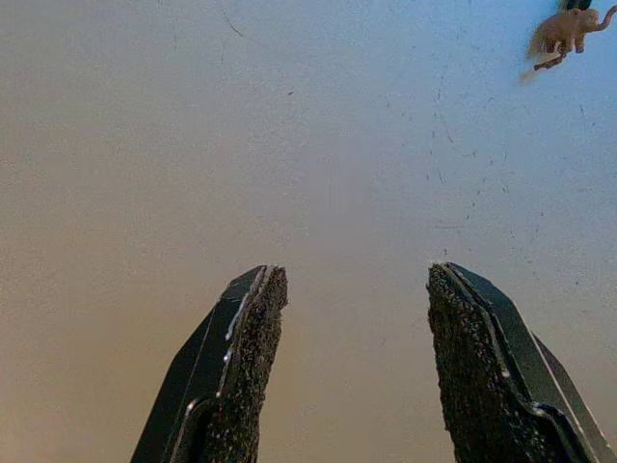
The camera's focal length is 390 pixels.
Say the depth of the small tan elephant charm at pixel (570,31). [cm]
I'd estimate 18.0 cm.
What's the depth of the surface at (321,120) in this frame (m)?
Maybe 0.222 m.
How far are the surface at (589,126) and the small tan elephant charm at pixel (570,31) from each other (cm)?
Somewhere around 6.2 cm.
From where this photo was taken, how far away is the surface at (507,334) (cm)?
Approximately 7.5 cm.
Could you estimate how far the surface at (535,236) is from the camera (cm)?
Looks like 24.8 cm.
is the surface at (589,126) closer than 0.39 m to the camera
Yep
